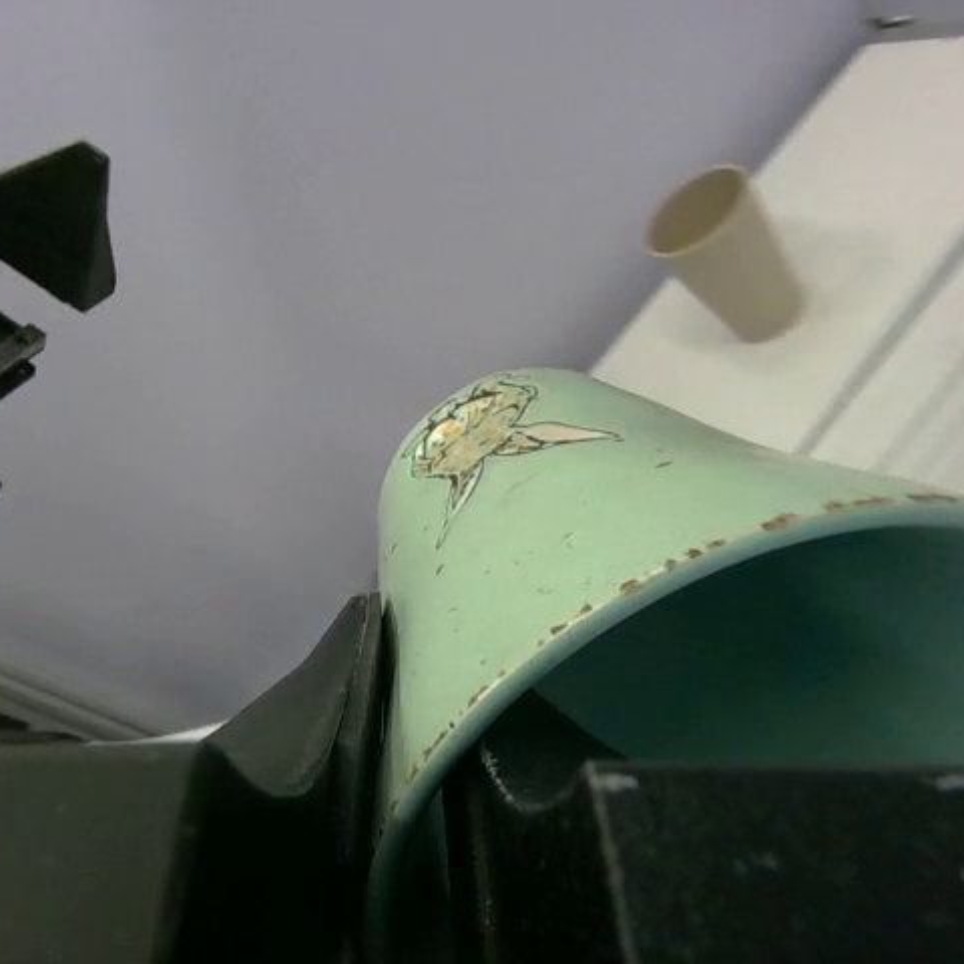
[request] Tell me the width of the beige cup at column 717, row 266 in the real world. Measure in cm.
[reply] Close to 7.4 cm.
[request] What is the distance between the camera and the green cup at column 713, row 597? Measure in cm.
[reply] That's 16.1 cm.
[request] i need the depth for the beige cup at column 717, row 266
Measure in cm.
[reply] Roughly 58.7 cm.
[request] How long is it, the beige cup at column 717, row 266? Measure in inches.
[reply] 5.5 in or so.
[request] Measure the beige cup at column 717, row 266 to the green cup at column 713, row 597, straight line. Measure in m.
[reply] About 0.496 m, straight-line.
